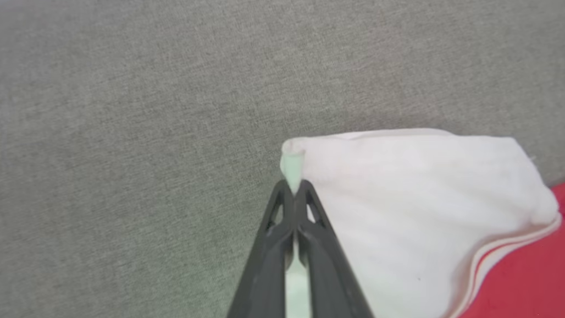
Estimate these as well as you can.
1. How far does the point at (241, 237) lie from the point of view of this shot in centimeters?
15.4 cm from the camera.
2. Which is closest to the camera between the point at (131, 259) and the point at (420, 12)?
The closer one is the point at (131, 259).
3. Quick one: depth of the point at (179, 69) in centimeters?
It's roughly 16.1 cm from the lens.
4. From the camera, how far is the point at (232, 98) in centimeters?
16.1 cm, roughly.
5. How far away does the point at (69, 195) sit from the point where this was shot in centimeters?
Its depth is about 15.1 cm.
